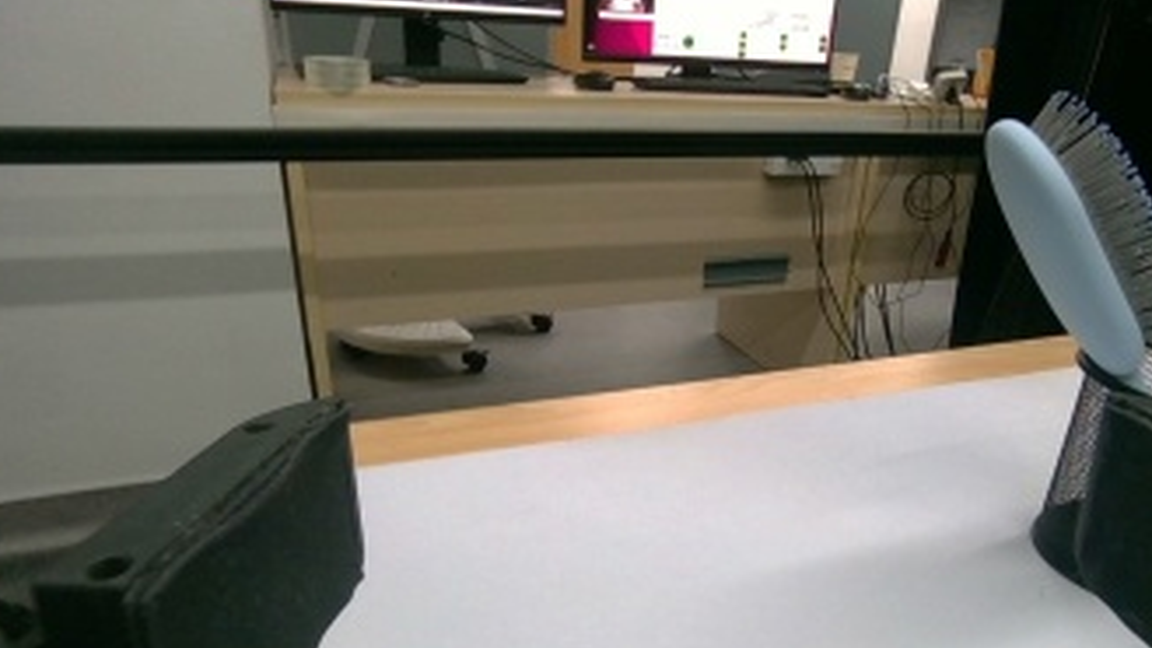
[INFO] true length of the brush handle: 116 mm
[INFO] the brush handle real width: 27 mm
